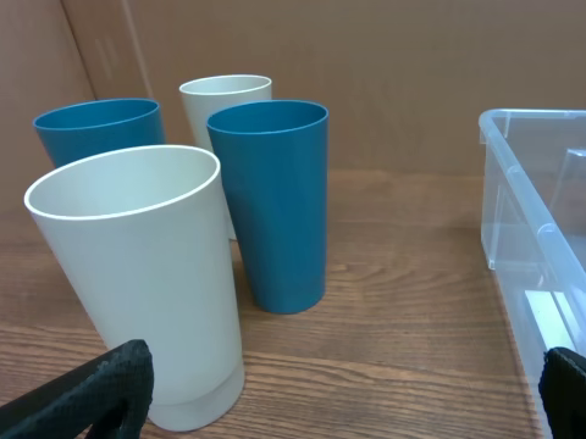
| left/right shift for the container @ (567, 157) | Right 21.7cm. |
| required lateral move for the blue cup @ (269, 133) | Left. |
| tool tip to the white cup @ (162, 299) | 13.7cm. |
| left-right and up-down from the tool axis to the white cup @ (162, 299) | Left 9.3cm / down 4.9cm. |
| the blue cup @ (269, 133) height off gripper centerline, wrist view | Up 1.1cm. |
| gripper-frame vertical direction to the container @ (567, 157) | Down. |
